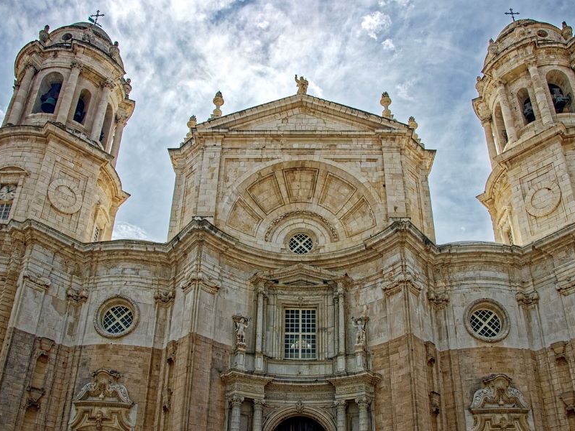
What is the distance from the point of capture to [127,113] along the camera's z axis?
36.1m

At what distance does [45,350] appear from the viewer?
76.3 ft

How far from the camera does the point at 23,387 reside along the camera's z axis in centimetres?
2215

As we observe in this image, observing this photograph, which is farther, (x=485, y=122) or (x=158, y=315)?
(x=485, y=122)

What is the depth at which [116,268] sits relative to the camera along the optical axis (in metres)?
25.9

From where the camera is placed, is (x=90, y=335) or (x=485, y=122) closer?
(x=90, y=335)

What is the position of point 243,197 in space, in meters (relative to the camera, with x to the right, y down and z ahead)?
(-2.06, -0.82, 28.58)

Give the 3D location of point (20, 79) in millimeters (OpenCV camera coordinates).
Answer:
(-14193, -7240, 32678)

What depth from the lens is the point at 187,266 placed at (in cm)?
2495

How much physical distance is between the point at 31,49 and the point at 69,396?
19.2m

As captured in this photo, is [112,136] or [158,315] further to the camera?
[112,136]

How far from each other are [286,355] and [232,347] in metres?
2.44

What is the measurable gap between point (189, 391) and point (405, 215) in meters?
11.7

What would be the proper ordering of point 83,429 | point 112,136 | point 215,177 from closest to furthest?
point 83,429, point 215,177, point 112,136

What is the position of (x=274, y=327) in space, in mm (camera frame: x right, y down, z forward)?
(-550, 4661, 25410)

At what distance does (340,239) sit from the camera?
1116 inches

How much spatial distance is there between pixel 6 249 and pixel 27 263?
1607mm

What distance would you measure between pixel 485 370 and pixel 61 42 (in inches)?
1071

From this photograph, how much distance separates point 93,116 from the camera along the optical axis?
3222 centimetres

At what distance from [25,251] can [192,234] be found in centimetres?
680

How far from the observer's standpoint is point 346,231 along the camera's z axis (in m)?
28.5

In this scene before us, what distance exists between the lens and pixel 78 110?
3300cm

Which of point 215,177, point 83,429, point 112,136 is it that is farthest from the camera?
point 112,136
